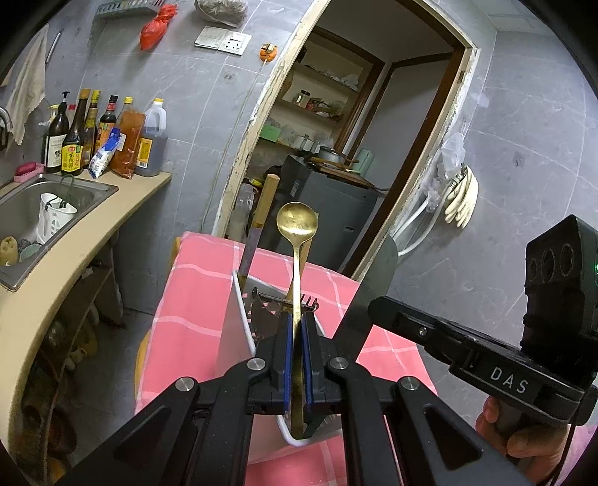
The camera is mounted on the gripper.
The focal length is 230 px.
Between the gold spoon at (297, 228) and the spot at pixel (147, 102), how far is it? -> 79.4cm
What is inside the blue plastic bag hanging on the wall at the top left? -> The small bag hanging on the wall at the top left is red, not blue, and its contents can't be made out.
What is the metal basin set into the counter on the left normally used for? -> Washing dishes and food
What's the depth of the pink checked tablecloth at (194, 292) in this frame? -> 30.6cm
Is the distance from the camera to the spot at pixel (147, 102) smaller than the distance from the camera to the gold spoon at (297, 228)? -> No
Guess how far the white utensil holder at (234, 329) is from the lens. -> 14.4cm
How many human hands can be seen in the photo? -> One
